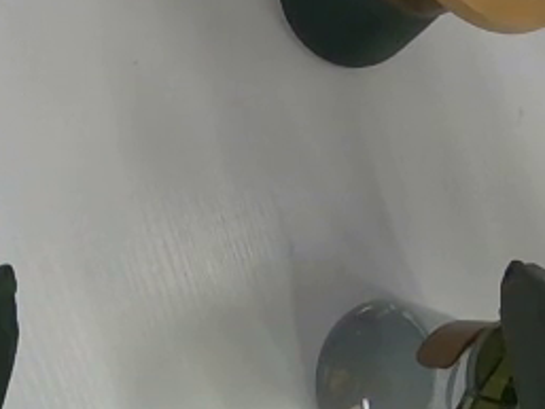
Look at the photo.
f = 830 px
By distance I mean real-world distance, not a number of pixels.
Q: How far from the spot at pixel [196, 338] is the spot at pixel [88, 179]? Use a full sentence.
A: The 3D distance between the spot at pixel [88, 179] and the spot at pixel [196, 338] comes to 98 mm.
Q: How far from the spot at pixel [162, 405] is the spot at pixel [200, 244]? Use a full sentence.
A: The 3D distance between the spot at pixel [200, 244] and the spot at pixel [162, 405] comes to 83 mm.
Q: How far from the spot at pixel [111, 181] is the spot at pixel [45, 83]? Use a full sentence.
A: The 3D distance between the spot at pixel [45, 83] and the spot at pixel [111, 181] comes to 57 mm.
Q: i need the depth for the spot at pixel [113, 54]
Use a full sentence.
A: The spot at pixel [113, 54] has a depth from the camera of 421 mm.
Q: Along the viewing direction, how far away is the spot at pixel [88, 179]? Use a full sentence.
A: The distance from the camera to the spot at pixel [88, 179] is 409 mm.
